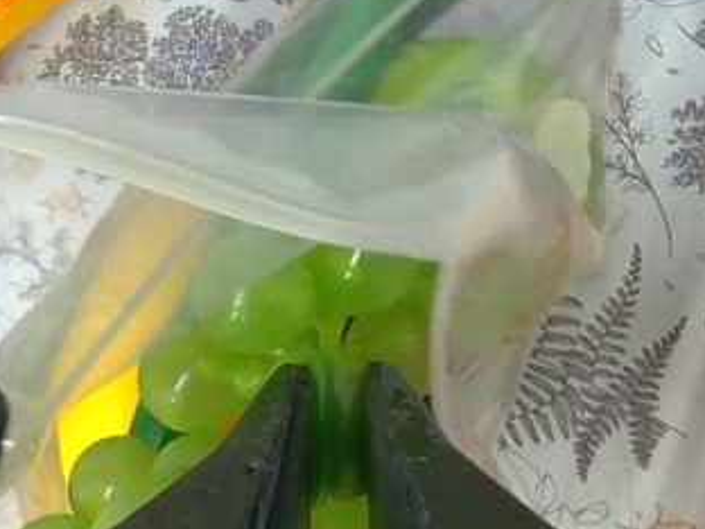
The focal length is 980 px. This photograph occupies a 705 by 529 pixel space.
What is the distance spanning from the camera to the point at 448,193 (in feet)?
0.47

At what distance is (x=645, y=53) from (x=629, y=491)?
146 mm

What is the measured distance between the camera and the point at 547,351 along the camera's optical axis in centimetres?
32.3

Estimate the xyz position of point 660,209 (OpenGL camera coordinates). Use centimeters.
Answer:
(10.1, 1.8, -32.1)

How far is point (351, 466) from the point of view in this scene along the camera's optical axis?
0.14m

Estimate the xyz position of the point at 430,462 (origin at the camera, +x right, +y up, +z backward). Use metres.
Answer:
(0.008, -0.020, -0.101)

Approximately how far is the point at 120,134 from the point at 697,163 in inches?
9.84

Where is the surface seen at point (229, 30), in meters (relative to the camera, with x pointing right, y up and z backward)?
(-0.050, 0.094, -0.393)

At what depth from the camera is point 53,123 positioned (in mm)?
110

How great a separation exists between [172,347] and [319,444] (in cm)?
3.5

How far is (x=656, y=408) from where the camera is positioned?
30.8 cm

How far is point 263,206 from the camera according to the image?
4.73 inches

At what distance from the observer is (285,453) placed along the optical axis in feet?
0.35

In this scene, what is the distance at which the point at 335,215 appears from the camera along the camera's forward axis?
0.413 ft

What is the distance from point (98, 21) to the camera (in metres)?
0.42
